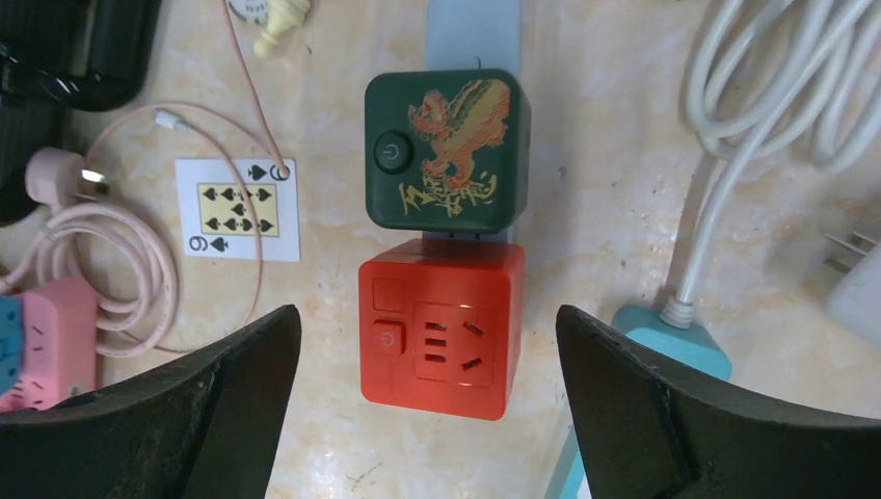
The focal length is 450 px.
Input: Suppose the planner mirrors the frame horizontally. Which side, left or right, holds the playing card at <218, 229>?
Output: right
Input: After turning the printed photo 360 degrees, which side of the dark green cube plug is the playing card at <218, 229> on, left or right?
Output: left
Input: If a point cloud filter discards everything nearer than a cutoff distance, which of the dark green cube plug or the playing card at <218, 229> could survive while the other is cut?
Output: the playing card
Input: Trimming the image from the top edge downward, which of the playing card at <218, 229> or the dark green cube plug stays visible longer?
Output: the playing card
